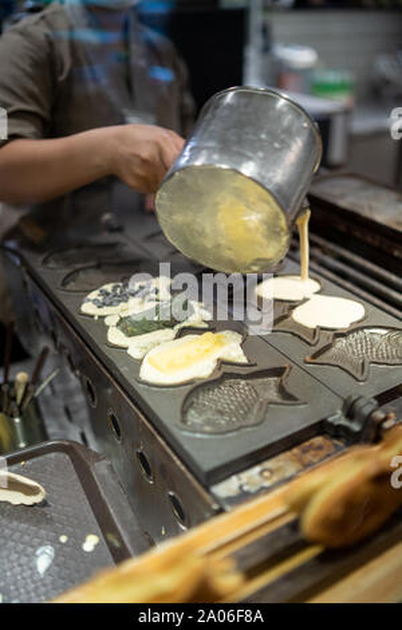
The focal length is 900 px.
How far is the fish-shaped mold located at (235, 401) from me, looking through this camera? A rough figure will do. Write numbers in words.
One thousand seventy-seven millimetres
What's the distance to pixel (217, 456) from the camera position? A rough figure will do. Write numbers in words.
Nine hundred eighty-six millimetres
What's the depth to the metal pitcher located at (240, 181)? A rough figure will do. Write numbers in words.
One thousand forty millimetres
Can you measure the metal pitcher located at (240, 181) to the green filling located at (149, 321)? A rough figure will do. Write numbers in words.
Two hundred seventy-seven millimetres
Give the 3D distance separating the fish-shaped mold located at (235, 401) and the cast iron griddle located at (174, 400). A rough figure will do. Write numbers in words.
Seventy-three millimetres
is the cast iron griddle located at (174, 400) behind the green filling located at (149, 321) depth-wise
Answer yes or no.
No
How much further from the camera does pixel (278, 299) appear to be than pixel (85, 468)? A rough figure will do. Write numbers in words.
Two hundred four millimetres
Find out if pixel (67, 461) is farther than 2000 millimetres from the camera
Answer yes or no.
No
